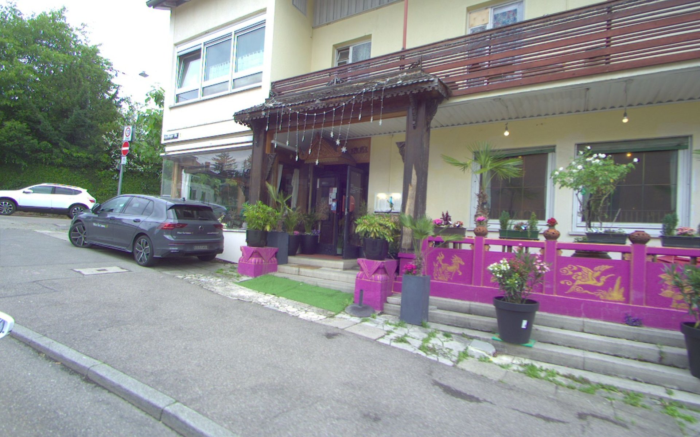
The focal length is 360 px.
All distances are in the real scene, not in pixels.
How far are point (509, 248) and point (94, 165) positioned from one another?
22.5 meters

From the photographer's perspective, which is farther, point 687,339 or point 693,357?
point 687,339

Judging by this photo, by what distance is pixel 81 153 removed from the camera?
64.9 ft

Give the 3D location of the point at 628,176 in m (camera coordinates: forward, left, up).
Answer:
(5.21, -4.00, 0.72)

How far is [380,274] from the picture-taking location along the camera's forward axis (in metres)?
6.07

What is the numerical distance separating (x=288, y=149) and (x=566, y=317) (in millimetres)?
6909

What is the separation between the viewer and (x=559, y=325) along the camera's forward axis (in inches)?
197

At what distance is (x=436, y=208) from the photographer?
7.99 meters

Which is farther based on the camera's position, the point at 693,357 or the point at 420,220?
the point at 420,220

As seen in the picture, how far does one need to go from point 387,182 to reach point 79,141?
1988cm

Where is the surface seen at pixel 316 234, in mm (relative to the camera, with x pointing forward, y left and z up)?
(9360, 911, -164)

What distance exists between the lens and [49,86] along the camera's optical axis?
62.7 ft

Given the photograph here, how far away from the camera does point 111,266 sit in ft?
23.7

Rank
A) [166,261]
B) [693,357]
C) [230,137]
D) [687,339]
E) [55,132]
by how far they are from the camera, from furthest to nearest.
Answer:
1. [55,132]
2. [230,137]
3. [166,261]
4. [687,339]
5. [693,357]

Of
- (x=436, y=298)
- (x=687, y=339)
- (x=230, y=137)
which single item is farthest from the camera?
(x=230, y=137)

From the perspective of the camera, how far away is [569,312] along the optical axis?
200 inches

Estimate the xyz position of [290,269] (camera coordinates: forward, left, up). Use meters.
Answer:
(8.00, 1.35, -0.89)

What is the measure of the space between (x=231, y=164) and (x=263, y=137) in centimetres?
197

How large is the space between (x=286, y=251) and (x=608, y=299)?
6.14 metres

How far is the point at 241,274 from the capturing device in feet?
25.5

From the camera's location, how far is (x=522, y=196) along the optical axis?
10.6 meters

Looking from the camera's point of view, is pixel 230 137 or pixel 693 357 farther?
pixel 230 137

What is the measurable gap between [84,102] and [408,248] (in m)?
20.6
